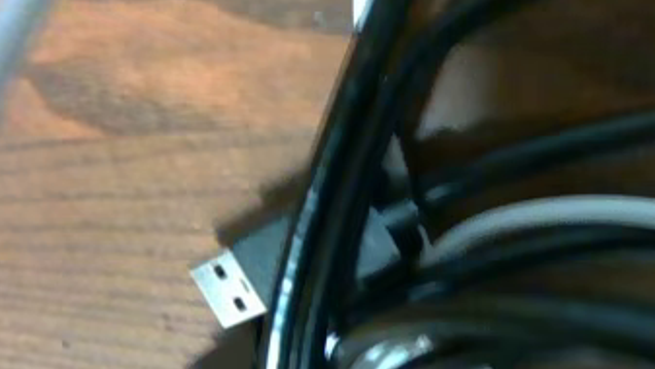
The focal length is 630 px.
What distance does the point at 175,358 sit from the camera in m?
0.128

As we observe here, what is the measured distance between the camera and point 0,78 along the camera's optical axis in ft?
0.412

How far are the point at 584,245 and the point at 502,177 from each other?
1.4 centimetres

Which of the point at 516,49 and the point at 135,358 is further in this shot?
the point at 135,358

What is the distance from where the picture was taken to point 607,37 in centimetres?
7.2

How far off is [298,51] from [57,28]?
4.6cm

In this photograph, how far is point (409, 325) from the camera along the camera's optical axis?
88 millimetres

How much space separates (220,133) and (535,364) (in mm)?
61

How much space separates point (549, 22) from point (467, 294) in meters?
0.038

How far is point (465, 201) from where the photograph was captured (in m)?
0.086

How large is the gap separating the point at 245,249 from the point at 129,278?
0.127ft

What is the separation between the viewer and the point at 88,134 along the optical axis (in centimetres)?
12.0

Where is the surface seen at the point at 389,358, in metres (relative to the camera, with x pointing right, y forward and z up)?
(0.009, 0.093, -0.026)

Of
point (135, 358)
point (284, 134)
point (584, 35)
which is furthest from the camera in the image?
point (135, 358)

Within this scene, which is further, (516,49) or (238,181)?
(238,181)

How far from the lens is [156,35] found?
10.5 cm

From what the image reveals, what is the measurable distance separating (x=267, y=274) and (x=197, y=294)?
1.03 inches

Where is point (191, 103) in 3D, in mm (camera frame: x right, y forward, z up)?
(-21, 106, 13)

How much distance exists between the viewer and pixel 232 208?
109 mm

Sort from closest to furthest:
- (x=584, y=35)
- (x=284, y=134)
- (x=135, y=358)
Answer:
(x=584, y=35) < (x=284, y=134) < (x=135, y=358)

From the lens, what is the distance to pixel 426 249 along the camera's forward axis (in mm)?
89

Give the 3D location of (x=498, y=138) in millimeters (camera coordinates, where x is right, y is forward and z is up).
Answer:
(23, 83, 6)
